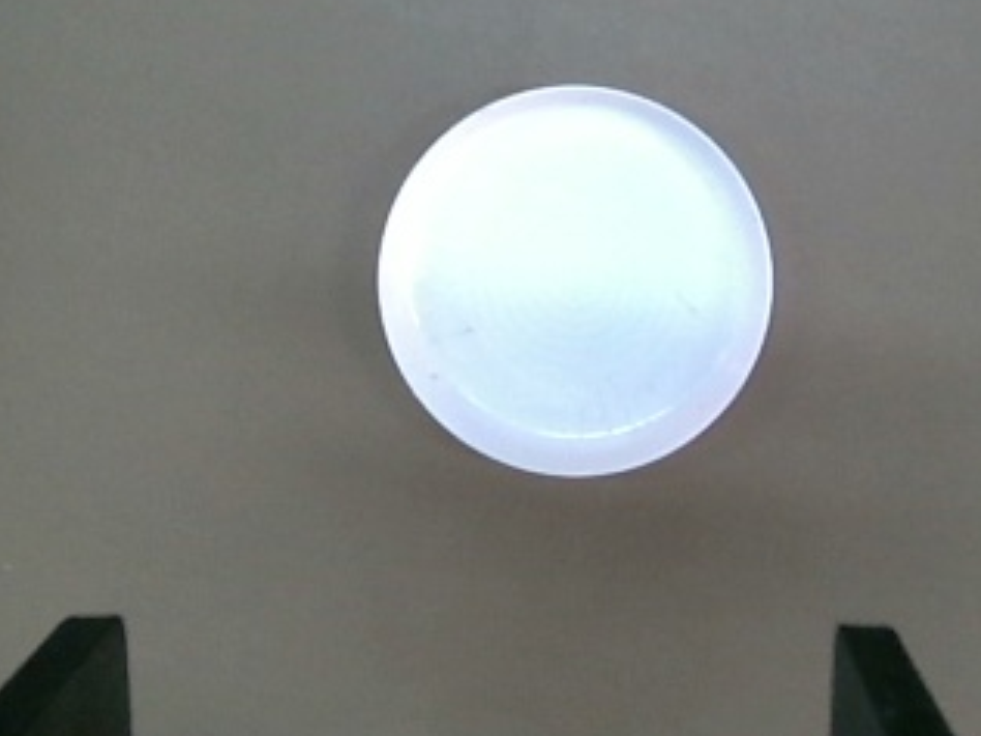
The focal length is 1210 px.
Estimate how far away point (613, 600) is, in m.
0.596
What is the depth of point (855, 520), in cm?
58.8
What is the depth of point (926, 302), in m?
0.580
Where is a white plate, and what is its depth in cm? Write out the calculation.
Location: (572, 281)
Opposite edges: (377, 281), (771, 281)
Apparent size = 771 − 377 = 394 px
Actual size ≈ 18.8 cm
Depth = focal length × actual size ÷ apparent size = 1210 × 18.8 ÷ 394 = 57.7 cm
